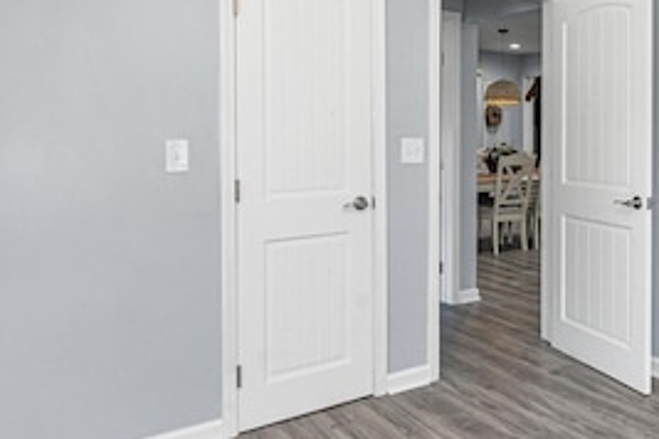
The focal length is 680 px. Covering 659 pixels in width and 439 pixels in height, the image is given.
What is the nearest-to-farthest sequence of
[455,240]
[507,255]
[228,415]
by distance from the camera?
[228,415]
[455,240]
[507,255]

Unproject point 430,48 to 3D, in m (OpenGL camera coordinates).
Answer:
(0.51, 0.87, -3.40)

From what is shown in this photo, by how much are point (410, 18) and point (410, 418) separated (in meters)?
1.88

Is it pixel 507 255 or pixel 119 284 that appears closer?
pixel 119 284

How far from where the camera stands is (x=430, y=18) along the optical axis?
3.37m

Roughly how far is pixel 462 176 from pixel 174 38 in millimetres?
2548

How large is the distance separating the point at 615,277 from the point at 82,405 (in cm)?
236

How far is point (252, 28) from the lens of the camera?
3045 millimetres

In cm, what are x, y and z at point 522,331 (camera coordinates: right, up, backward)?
(123, -71, -433)

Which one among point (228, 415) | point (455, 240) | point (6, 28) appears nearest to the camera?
point (6, 28)

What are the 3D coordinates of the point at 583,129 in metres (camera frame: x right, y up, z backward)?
(1.38, 0.48, -3.53)

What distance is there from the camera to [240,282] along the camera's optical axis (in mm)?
3183

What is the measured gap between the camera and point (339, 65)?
325 cm

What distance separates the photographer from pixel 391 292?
3.52 meters

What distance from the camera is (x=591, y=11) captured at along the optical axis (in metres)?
3.37

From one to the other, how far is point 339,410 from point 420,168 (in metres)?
1.18

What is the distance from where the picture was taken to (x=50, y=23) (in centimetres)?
273

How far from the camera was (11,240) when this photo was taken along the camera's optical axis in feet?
9.09

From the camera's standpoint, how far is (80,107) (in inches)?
110

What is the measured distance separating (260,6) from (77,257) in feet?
3.95

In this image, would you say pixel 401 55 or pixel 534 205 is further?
pixel 534 205

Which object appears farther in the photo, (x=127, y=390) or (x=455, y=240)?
(x=455, y=240)

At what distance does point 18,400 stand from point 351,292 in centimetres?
130
